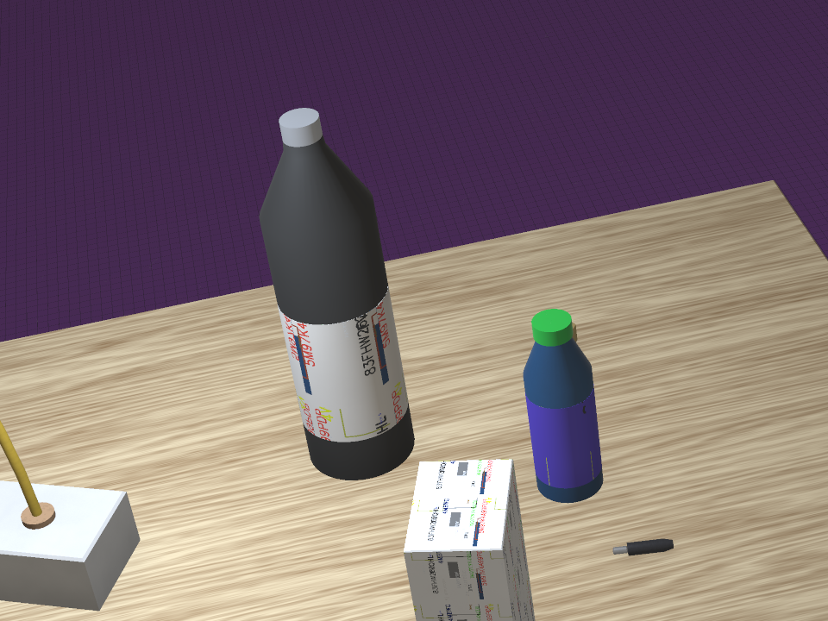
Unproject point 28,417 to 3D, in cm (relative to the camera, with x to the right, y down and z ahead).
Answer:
(-33.8, 9.4, 167.3)

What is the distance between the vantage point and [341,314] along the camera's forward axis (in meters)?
1.45

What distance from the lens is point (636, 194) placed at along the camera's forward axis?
3.60 m

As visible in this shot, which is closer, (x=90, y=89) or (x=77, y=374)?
(x=77, y=374)

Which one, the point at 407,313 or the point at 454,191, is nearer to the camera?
the point at 407,313

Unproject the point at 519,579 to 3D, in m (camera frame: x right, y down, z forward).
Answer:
(0.072, 0.183, 1.298)

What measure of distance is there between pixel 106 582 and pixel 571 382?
0.39m

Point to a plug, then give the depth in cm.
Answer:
(644, 547), 141.7 cm

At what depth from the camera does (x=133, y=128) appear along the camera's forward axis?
4.10m

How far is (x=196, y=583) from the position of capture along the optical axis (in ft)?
4.80

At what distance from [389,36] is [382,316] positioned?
9.480 ft

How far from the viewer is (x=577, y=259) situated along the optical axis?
176.3cm

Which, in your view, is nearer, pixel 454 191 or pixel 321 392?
pixel 321 392

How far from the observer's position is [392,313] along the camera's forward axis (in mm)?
1495

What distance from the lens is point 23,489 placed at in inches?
57.12

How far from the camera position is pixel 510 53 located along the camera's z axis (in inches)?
163.43

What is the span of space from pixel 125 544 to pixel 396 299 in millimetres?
386

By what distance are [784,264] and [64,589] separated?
2.301 feet
